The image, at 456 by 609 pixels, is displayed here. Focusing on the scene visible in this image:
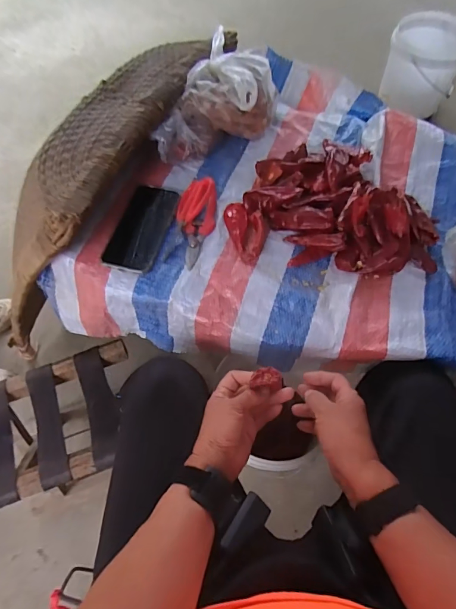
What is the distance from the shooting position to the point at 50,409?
2.229ft

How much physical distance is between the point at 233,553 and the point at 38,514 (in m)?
0.64

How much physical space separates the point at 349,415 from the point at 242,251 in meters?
0.28

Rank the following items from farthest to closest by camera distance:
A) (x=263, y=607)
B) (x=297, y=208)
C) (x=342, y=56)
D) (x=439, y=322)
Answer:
(x=342, y=56) → (x=297, y=208) → (x=439, y=322) → (x=263, y=607)

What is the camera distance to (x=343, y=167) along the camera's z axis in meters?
0.62

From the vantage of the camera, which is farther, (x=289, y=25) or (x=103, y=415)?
(x=289, y=25)

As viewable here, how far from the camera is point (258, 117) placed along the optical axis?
2.142 ft

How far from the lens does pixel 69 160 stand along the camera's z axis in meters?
0.56

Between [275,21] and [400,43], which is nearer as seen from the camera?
[400,43]

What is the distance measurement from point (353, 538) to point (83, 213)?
0.49 meters

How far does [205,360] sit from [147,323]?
0.39m

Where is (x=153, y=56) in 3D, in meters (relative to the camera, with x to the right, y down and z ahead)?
(-0.134, -0.442, 0.700)

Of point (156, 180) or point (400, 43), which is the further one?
point (400, 43)

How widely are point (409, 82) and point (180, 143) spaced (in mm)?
1044

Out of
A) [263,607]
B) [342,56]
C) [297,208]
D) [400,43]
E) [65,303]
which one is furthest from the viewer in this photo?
[342,56]

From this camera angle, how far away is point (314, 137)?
716mm

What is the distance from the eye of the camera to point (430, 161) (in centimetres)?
65.2

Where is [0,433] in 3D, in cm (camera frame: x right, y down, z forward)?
(-38.5, 21.8, 66.1)

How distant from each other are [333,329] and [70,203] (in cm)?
39.2

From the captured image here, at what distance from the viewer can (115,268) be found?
58.2 cm

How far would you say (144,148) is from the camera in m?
0.64

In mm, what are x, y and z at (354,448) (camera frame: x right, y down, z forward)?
(132, 150, 408)

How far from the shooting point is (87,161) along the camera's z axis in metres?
0.56
